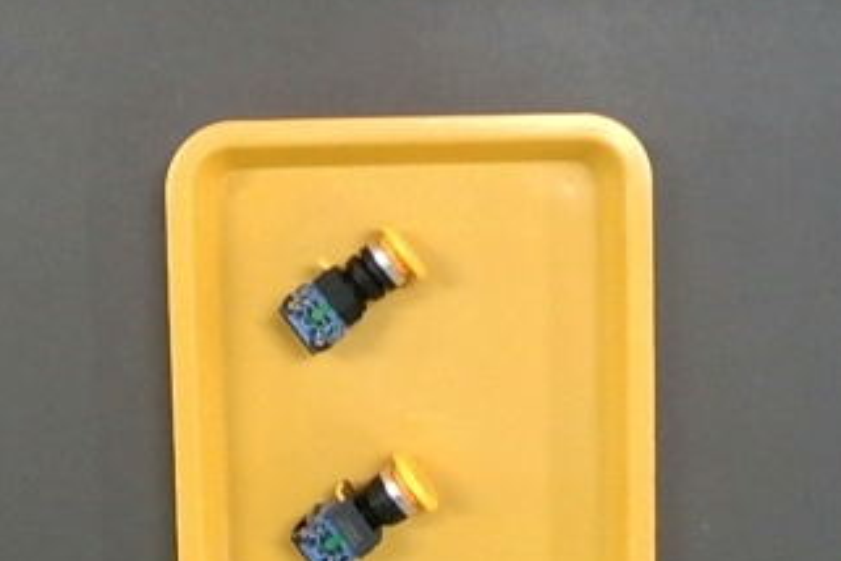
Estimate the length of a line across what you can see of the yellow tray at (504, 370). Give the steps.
Physical span: about 26.5 cm
Edge pixels: (176, 420), (652, 412)
Span in pixels = sqrt((652 - 176)^2 + (420 - 412)^2) = 476 px
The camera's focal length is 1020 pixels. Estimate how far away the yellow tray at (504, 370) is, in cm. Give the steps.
Distance from the camera = focal length * physical span / span in pixels = 1020 * 26.5 / 476 = 56.8 cm
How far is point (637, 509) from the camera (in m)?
0.564
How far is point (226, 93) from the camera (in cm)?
58.2
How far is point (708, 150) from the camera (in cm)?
57.9
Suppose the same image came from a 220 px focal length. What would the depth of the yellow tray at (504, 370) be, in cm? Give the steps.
Distance from the camera = focal length * physical span / span in pixels = 220 * 26.5 / 476 = 12.2 cm
